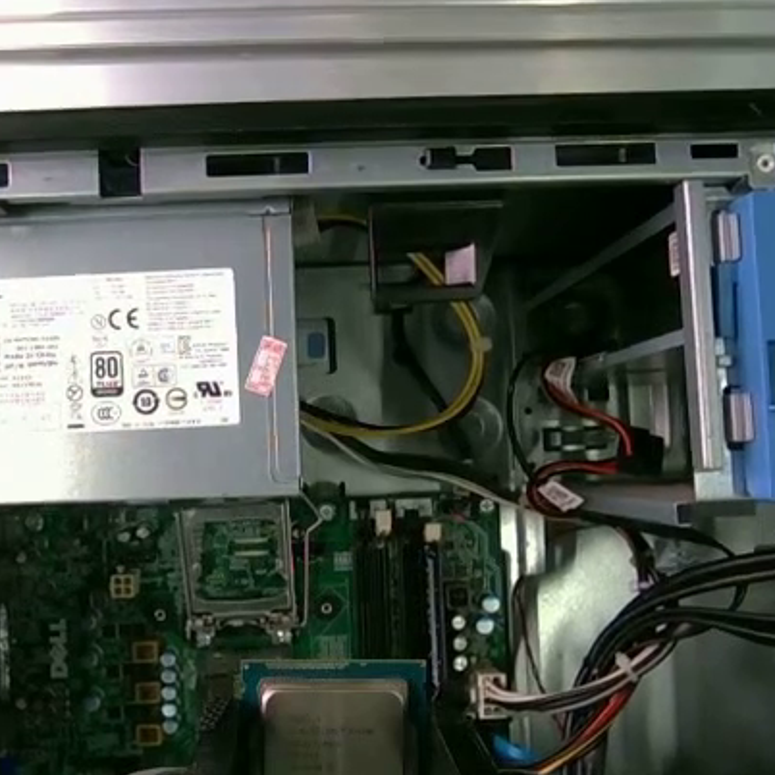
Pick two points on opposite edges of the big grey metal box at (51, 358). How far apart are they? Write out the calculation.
Real size ≈ 7.8 cm
Edge pixels: (46, 214), (56, 501)
Apparent size = √((56 - 46)² + (501 - 214)²) = 287 px
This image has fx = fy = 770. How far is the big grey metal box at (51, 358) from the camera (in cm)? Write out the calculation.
Depth = focal length × real size / apparent size = 770 × 7.8 / 287 = 20.9 cm
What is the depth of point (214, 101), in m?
0.194
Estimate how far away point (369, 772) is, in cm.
15.2
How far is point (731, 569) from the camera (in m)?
0.273
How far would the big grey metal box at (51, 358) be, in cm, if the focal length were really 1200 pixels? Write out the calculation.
Depth = focal length × real size / apparent size = 1200 × 7.8 / 287 = 32.6 cm
